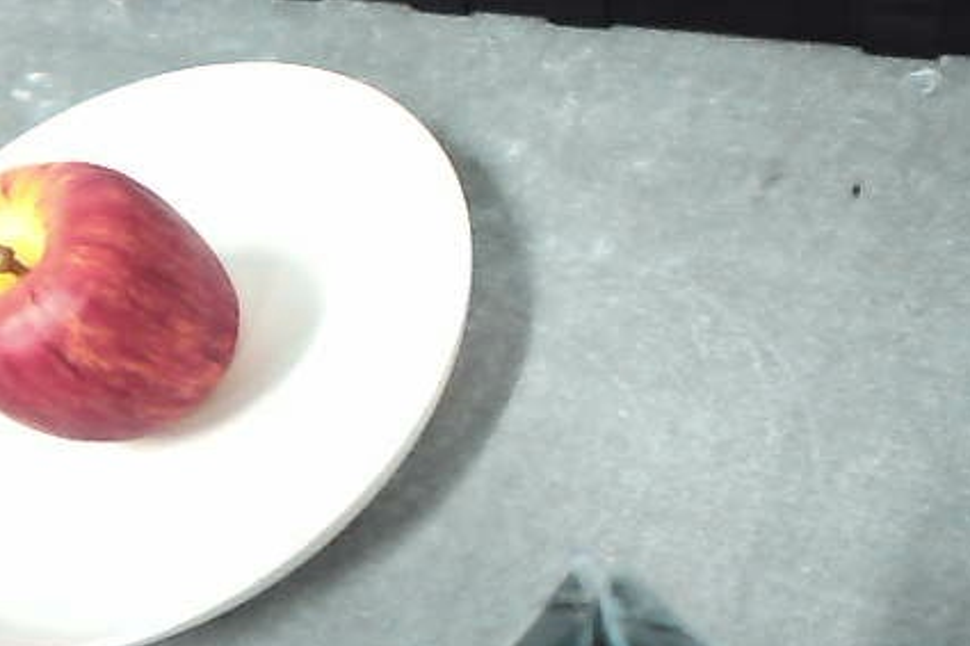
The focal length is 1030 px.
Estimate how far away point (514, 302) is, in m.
0.300
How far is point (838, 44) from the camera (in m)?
0.327
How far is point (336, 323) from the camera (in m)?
0.302
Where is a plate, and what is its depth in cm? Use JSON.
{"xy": [17, 546], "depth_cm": 27.6}
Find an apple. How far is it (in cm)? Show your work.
Location: (76, 302)
Edge pixels: (5, 411), (155, 194)
Apparent size = √((155 − 5)² + (411 − 194)²) = 264 px
Actual size ≈ 6.5 cm
Distance = focal length × actual size ÷ apparent size = 1030 × 6.5 ÷ 264 = 25.4 cm
